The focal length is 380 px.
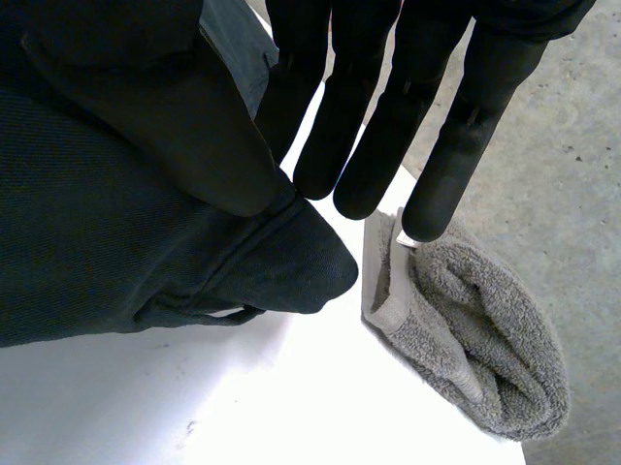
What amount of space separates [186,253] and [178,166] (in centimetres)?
3.3

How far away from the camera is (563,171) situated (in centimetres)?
61.3

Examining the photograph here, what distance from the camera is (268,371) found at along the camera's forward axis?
191 mm

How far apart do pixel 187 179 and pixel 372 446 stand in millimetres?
193

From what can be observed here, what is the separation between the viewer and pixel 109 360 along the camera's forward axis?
5.61 inches

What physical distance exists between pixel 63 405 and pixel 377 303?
0.704 ft

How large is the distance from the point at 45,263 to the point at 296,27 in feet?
0.313

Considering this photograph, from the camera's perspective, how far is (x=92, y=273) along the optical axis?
8.4 centimetres

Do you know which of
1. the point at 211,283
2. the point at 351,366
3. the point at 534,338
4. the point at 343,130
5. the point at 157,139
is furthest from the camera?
the point at 534,338

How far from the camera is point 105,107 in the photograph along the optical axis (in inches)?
2.39

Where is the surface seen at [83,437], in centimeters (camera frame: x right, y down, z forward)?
(-7.3, 6.8, 12.3)

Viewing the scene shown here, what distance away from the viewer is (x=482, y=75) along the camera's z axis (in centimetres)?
10.6

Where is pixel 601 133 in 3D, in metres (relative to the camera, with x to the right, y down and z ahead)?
(0.448, -0.147, 0.576)

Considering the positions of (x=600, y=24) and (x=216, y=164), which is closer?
(x=216, y=164)

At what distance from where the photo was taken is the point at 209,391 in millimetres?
163

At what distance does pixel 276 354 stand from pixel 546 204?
61.8 centimetres

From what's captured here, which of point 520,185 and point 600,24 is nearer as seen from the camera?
point 600,24

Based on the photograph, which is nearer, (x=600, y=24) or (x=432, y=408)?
(x=432, y=408)

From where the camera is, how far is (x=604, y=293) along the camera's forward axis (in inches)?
26.61

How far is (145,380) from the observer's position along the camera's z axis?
0.483ft

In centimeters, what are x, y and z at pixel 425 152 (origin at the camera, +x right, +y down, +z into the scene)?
(20.4, -13.3, 65.9)

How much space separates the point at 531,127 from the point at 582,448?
28.52 inches

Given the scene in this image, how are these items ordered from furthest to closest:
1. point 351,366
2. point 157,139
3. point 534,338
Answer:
1. point 534,338
2. point 351,366
3. point 157,139
